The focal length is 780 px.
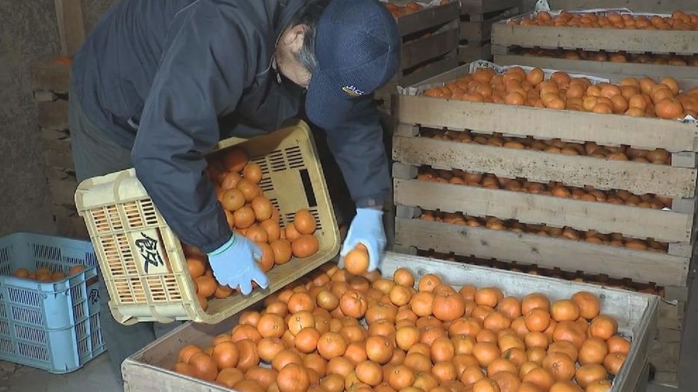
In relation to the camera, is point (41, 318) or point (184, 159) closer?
point (184, 159)

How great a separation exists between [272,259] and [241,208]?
22 centimetres

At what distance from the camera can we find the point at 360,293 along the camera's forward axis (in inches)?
120

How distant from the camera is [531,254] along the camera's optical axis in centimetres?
388

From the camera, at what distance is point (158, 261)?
8.55ft

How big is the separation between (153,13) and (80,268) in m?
1.88

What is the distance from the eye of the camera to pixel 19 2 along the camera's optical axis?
4.84 m

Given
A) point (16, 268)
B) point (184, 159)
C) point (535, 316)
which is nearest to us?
point (184, 159)

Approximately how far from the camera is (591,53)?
5496 mm

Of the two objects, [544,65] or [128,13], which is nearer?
[128,13]

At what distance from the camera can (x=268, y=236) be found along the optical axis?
9.81ft

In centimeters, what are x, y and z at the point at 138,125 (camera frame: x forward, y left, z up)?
(297, 79, 27)

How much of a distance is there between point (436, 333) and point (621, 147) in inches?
68.7

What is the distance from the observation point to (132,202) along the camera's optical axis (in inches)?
102

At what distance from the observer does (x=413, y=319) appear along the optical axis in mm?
2922

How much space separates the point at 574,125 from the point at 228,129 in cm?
168

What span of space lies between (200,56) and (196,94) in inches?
4.4

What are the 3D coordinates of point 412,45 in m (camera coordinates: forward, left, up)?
(5.54, -0.45, 1.08)

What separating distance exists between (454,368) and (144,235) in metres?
1.12

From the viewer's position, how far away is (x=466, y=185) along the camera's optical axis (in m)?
3.96

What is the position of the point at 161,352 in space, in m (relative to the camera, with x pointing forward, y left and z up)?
(2.67, 0.64, -0.53)

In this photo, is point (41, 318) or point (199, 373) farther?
point (41, 318)

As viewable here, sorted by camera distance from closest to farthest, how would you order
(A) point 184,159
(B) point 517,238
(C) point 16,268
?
(A) point 184,159 → (B) point 517,238 → (C) point 16,268
